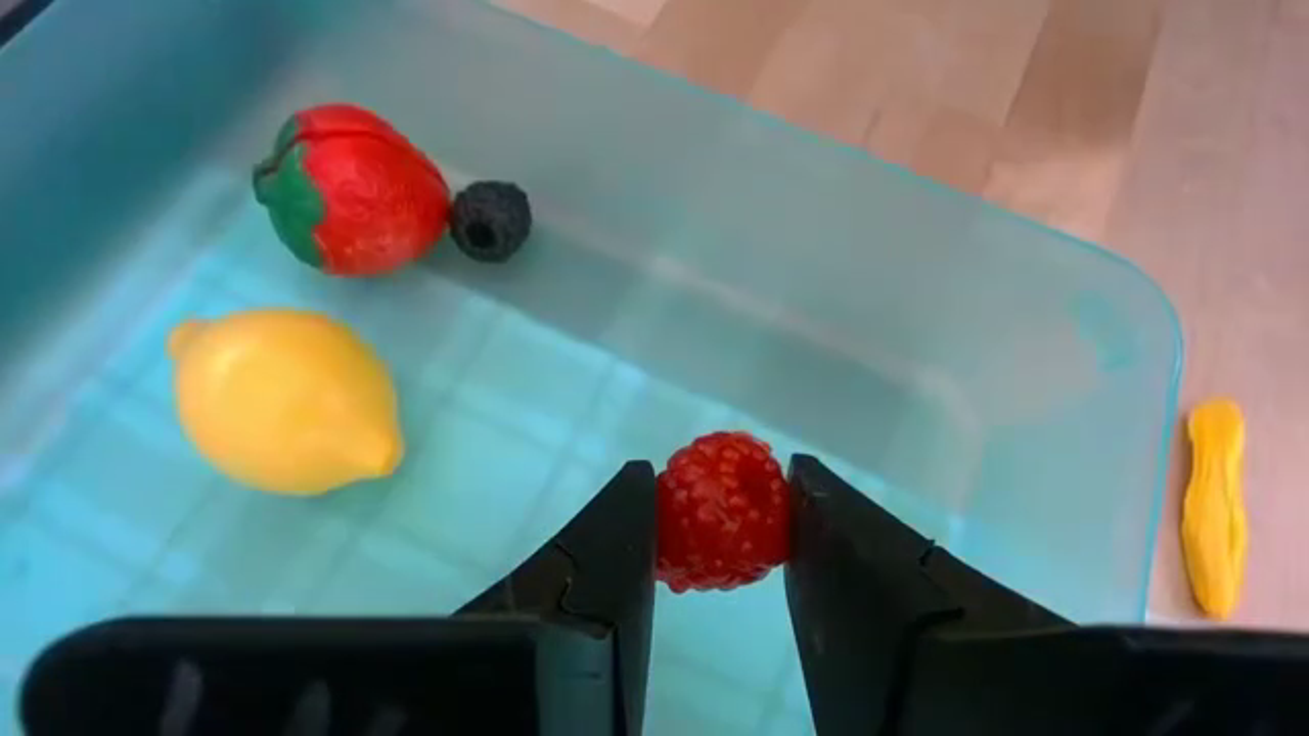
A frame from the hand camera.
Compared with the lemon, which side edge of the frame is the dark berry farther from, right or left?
left
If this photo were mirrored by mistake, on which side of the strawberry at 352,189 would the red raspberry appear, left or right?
left
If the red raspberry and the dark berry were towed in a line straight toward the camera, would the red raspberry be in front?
yes
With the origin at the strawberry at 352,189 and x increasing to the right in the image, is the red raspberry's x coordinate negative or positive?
positive
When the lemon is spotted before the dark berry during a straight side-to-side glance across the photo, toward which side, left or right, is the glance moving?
right
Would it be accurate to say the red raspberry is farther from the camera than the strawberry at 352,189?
no
